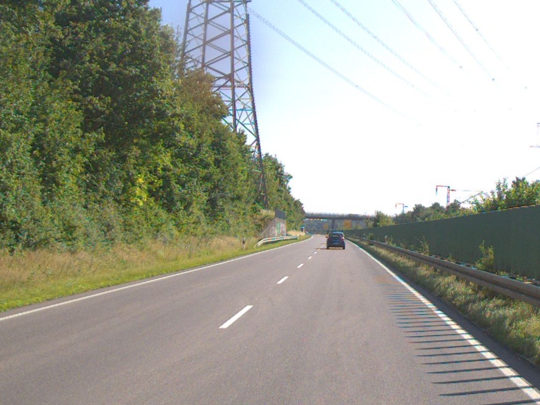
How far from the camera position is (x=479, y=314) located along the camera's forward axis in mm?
15580

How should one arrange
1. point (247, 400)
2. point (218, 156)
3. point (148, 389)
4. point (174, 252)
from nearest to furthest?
point (247, 400)
point (148, 389)
point (174, 252)
point (218, 156)

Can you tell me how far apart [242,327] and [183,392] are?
5862 mm

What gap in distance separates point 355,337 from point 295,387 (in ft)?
13.7

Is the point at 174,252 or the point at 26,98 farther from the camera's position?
the point at 174,252

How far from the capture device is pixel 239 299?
20.1 meters

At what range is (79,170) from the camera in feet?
110

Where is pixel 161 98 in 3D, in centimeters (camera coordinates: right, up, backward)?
(-470, 435, -3927)

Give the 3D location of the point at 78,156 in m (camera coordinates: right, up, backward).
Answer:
(-6.98, 1.58, -33.24)

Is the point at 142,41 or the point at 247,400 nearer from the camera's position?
the point at 247,400

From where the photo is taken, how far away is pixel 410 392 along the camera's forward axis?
835 cm

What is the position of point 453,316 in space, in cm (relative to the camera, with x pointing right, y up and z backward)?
(344, -204, -1604)

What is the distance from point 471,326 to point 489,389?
5.84m

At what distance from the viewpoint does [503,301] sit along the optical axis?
17.0 m

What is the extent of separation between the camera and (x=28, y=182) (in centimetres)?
2790

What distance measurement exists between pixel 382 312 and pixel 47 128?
18919 mm

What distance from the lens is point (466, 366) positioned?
986cm

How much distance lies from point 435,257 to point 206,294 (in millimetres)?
11283

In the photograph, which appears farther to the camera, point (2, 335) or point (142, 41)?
point (142, 41)

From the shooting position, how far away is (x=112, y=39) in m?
38.3

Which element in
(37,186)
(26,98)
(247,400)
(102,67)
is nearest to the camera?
(247,400)

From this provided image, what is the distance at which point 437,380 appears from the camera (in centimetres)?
903

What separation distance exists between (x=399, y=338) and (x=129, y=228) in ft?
99.2
